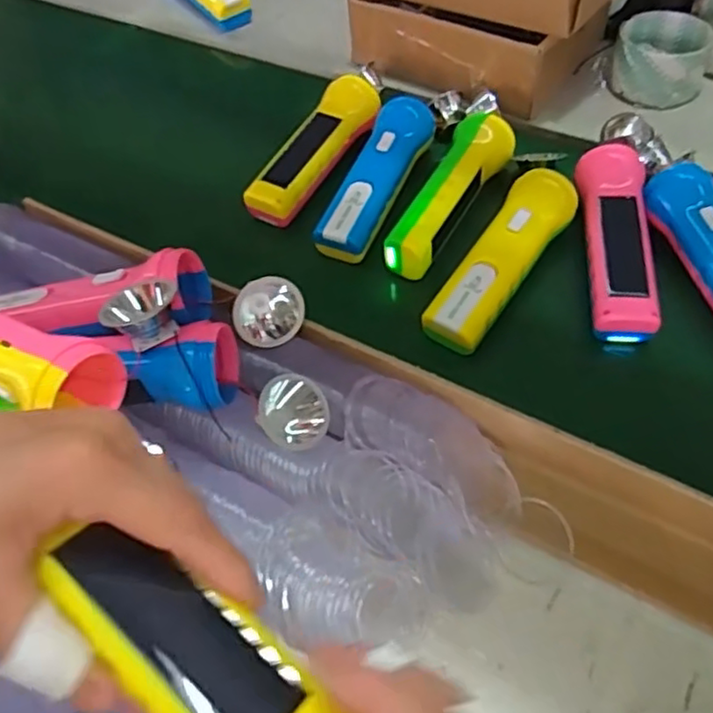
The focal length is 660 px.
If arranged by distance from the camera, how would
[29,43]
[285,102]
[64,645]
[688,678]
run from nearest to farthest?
[64,645]
[688,678]
[285,102]
[29,43]

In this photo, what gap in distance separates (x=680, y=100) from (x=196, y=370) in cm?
50.4

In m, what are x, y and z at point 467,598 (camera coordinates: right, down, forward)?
(0.061, 0.131, 0.364)

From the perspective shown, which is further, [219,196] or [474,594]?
[219,196]

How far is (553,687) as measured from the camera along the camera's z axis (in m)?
0.344

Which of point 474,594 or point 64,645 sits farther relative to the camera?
point 474,594

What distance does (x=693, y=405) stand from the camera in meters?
0.487

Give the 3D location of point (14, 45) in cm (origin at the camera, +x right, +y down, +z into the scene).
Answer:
(-48.7, -44.5, 91.8)

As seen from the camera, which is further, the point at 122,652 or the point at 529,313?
the point at 529,313

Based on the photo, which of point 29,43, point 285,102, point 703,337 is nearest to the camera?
point 703,337

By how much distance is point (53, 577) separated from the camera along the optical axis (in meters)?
0.219

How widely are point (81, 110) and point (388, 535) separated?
2.734ft

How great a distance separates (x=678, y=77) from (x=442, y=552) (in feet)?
1.568

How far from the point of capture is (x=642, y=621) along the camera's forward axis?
35.2 centimetres

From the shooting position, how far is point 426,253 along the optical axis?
49.1 centimetres

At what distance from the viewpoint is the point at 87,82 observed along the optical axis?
35.09 inches

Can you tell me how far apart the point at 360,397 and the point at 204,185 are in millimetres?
603

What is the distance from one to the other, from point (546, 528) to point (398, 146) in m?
0.329

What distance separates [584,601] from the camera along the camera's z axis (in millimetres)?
365

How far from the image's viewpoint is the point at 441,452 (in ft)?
1.270

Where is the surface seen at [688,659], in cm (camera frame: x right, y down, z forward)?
(17.0, 15.4, 34.3)

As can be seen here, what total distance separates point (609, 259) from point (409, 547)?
25.4 cm

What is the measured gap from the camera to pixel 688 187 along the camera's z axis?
1.571ft
